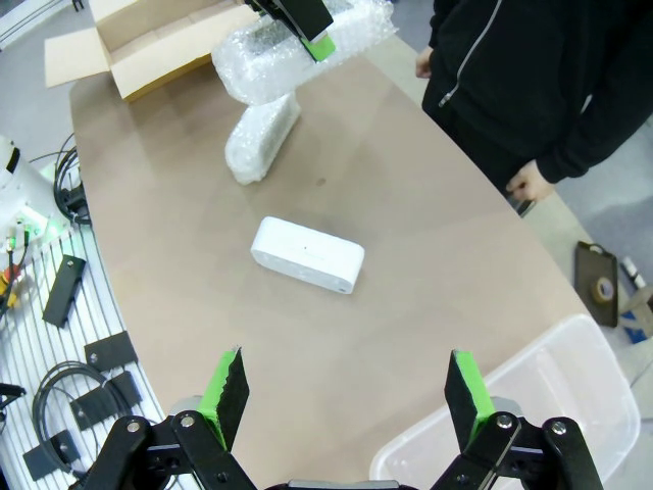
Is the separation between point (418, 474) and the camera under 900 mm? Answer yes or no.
yes
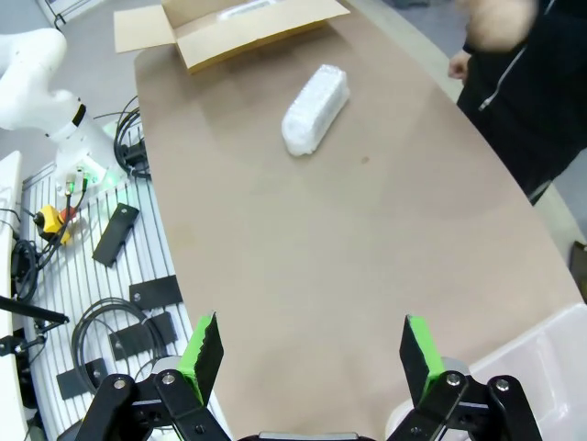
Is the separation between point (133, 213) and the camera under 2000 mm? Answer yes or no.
yes
